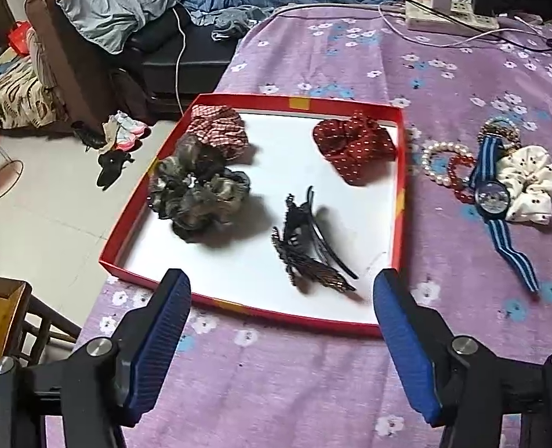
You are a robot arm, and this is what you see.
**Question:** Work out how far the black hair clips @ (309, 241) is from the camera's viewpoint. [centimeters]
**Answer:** approx. 31.2 centimeters

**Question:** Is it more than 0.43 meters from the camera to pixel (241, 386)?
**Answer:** no

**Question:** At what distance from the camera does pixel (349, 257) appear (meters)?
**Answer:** approx. 0.316 meters

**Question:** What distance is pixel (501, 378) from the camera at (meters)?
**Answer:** approx. 0.064 meters

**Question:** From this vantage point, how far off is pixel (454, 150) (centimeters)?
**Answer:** approx. 37.2 centimeters

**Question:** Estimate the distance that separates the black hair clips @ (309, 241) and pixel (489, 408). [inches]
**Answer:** approx. 10.2 inches

